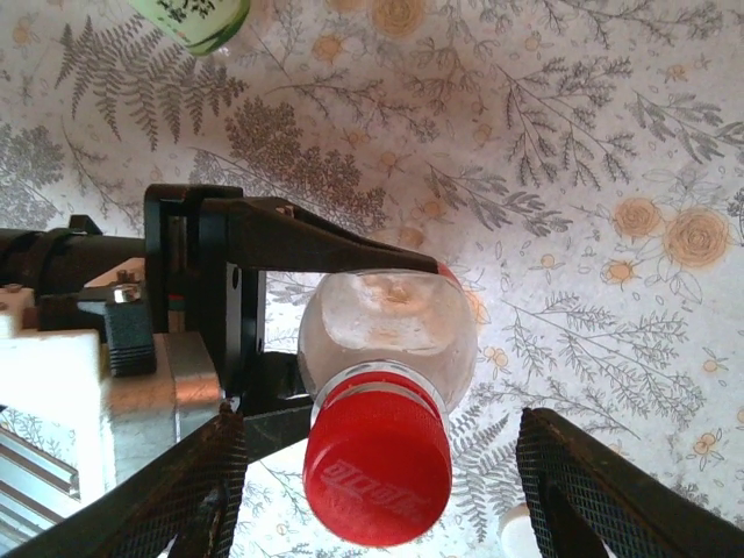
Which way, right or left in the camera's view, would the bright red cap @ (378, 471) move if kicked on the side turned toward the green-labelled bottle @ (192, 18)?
Right
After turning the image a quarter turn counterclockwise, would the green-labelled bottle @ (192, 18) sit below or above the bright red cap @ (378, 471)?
Below
